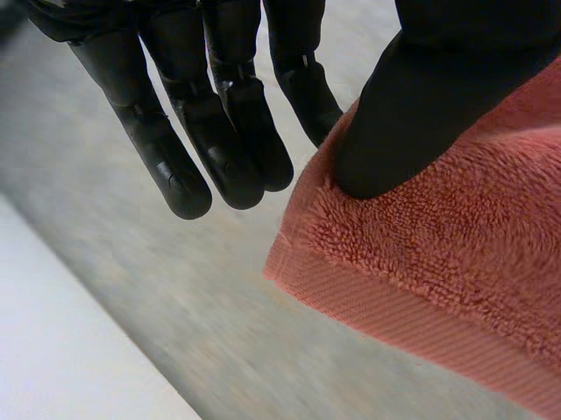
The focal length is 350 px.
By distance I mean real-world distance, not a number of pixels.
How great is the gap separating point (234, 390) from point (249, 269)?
0.630 feet

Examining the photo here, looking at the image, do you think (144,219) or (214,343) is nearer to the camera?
(214,343)

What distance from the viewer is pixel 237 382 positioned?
53.8cm

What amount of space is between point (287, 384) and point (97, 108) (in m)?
0.77

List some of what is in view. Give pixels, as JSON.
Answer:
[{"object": "towel", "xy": [437, 262]}]

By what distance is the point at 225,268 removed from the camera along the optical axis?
0.61m

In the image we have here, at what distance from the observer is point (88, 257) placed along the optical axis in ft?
2.31

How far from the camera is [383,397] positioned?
18.71 inches

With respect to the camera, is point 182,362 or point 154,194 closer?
point 182,362

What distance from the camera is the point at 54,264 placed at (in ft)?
2.34

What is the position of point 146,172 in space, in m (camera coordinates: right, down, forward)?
(-0.288, -0.086, 0.734)

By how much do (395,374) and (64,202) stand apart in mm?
760

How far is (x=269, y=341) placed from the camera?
54.5 centimetres

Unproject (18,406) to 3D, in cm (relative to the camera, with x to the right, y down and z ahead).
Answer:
(-44.5, 32.9, 58.1)

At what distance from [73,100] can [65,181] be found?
9.57 inches

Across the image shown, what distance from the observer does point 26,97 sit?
0.95m

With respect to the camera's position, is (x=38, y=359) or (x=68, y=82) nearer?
(x=38, y=359)

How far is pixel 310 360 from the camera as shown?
20.39 inches
